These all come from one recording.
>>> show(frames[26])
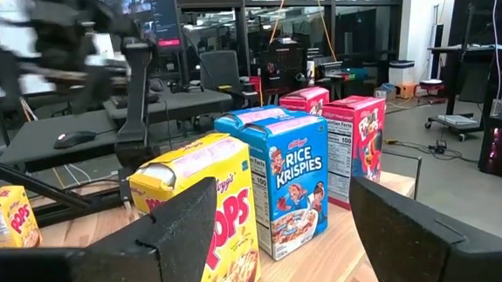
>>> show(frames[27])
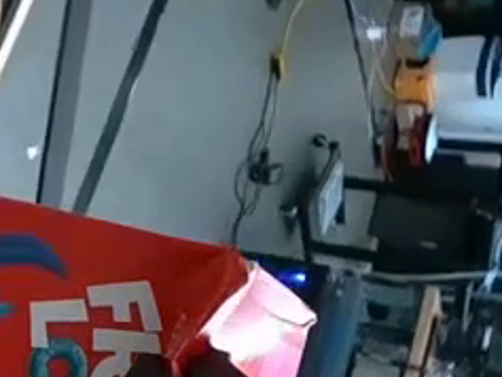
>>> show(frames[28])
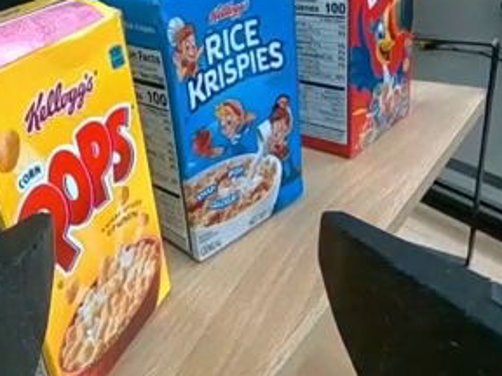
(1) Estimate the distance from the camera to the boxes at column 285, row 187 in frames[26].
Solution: The boxes at column 285, row 187 in frames[26] sits about 0.27m away.
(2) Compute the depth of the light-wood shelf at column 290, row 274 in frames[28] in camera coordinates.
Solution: Looks like 0.28m.
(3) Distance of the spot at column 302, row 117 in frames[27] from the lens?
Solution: 3.65m from the camera.
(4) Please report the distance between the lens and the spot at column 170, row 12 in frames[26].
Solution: Close to 1.16m.
